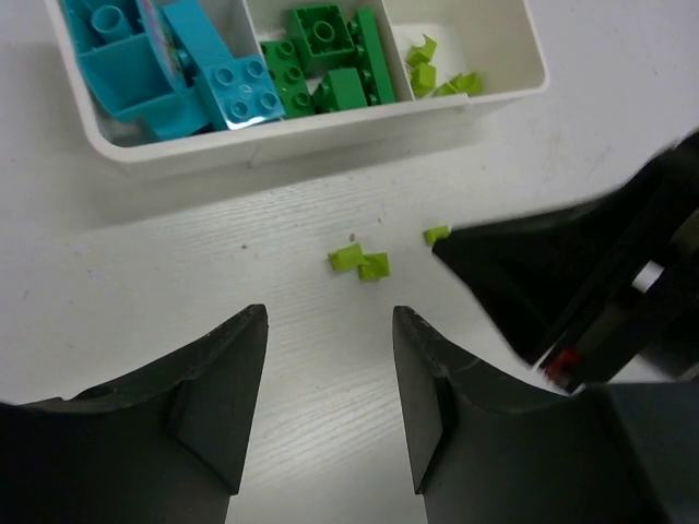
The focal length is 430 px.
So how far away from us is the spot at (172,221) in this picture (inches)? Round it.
9
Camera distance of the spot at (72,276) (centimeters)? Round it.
22
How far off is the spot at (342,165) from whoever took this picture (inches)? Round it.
11
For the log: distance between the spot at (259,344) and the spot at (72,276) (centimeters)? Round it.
14
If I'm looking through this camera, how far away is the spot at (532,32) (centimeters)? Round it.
28
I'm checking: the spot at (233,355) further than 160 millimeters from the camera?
No.
